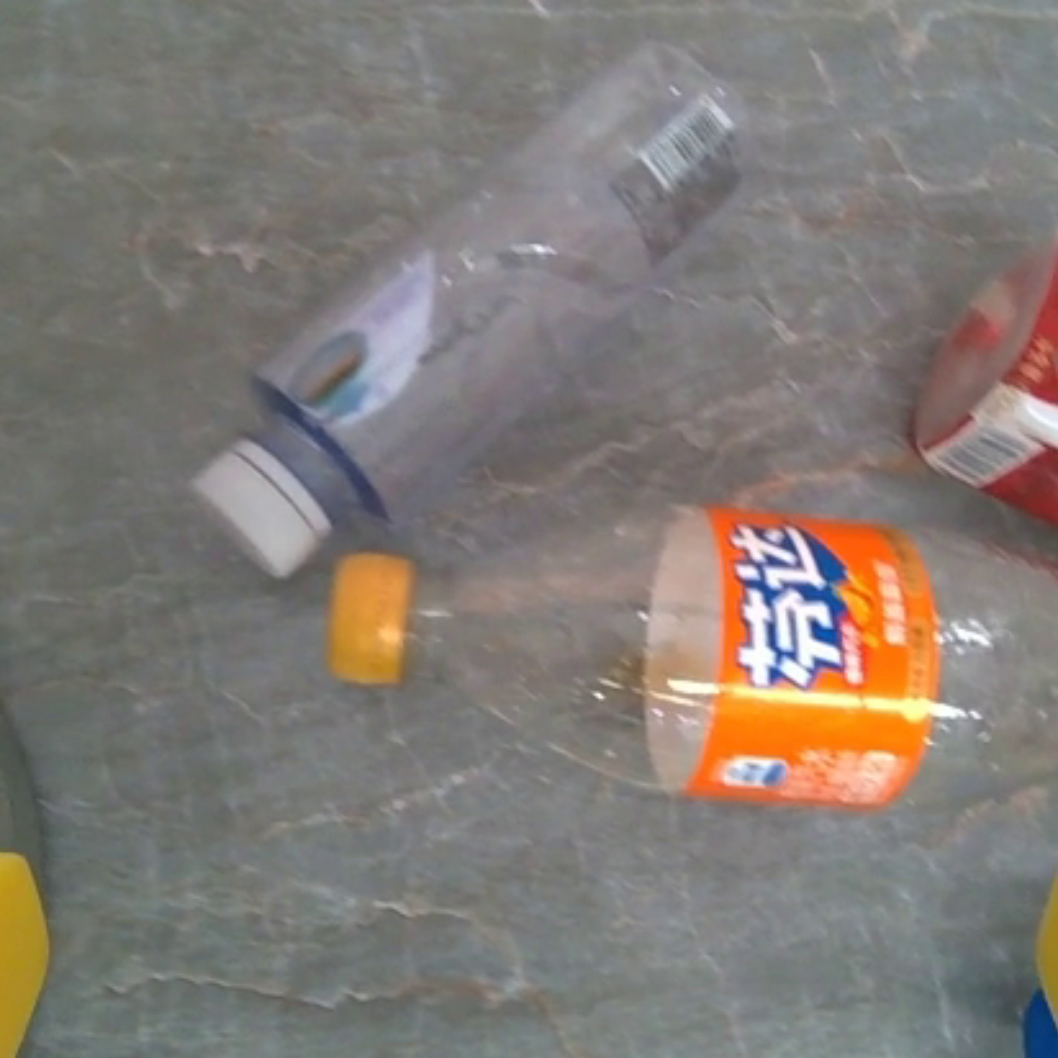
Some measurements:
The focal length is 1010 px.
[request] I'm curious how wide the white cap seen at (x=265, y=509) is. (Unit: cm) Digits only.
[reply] 2.0
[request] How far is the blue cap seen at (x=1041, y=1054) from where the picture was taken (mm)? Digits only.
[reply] 242
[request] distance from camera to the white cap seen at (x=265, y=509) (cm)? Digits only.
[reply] 23.7
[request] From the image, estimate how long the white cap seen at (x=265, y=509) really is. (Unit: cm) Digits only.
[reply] 3.2
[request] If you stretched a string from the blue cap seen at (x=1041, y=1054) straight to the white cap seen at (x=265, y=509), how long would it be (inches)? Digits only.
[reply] 9.0
